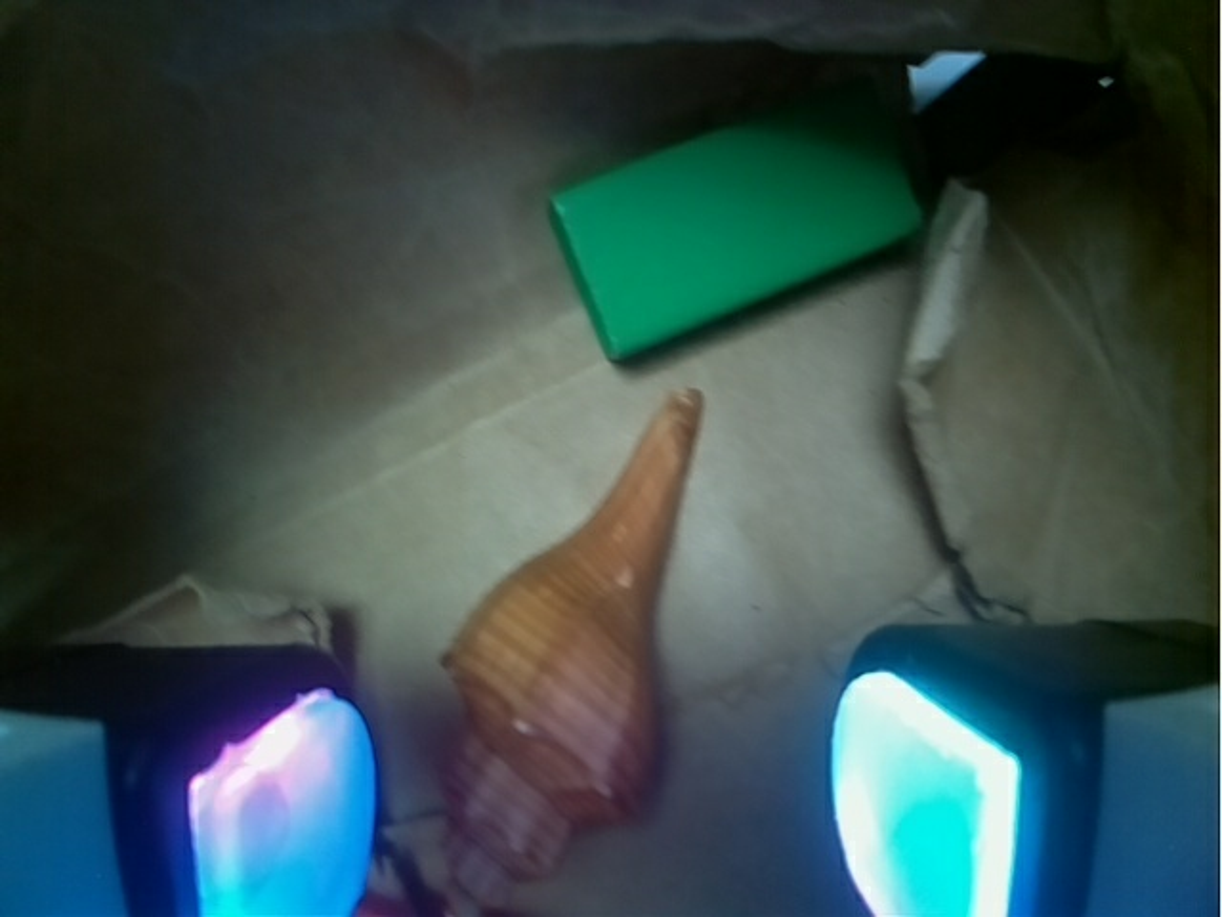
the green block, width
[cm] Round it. 3 cm
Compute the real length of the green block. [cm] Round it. 6 cm
